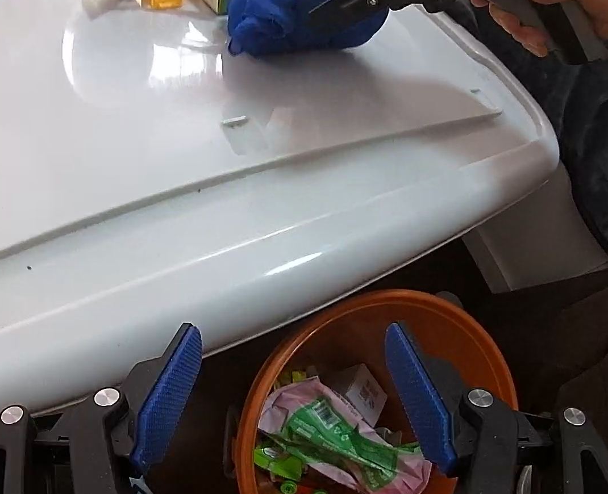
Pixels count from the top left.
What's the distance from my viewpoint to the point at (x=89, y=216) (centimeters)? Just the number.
13.8

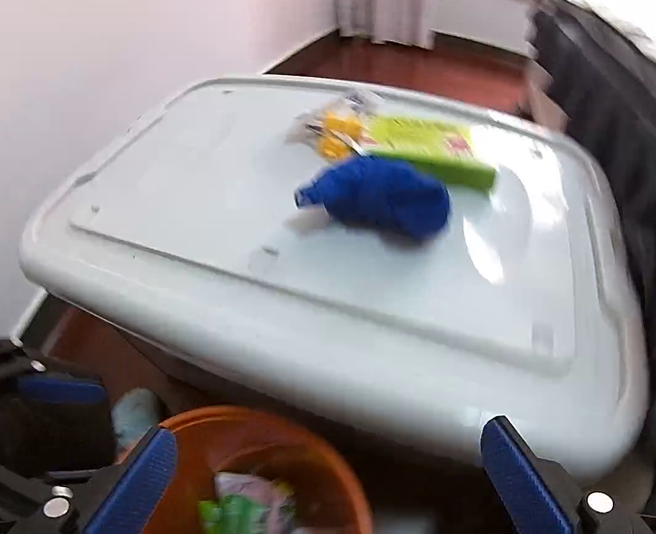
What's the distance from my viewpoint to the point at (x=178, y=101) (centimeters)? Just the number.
53.0

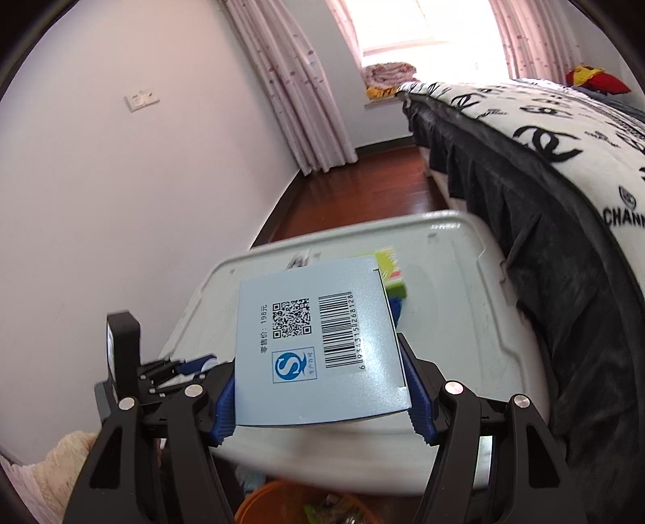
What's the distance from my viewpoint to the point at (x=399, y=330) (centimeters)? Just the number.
30.9

